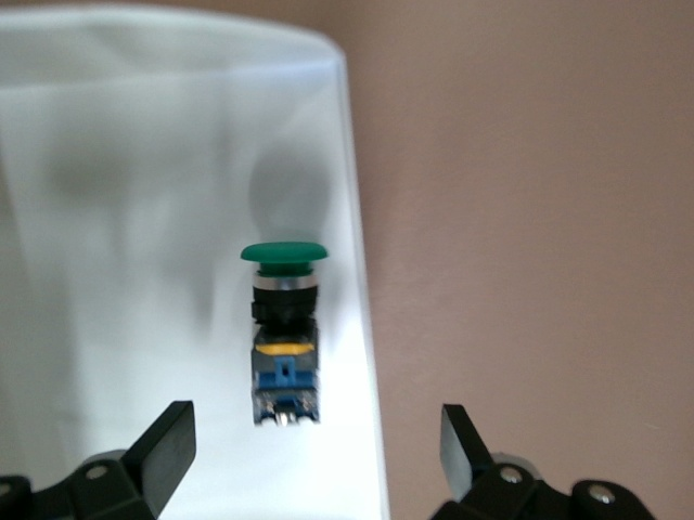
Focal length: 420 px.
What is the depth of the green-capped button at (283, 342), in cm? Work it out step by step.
True size ~ 7.9 cm
Edges: (283, 243), (283, 425)
Size in the image = 425 - 243 = 182 px
Depth = focal length * true size / size in the image = 420 * 7.9 / 182 = 18.2 cm
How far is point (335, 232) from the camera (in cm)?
21.0
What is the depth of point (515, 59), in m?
0.276
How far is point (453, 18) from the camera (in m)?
0.270
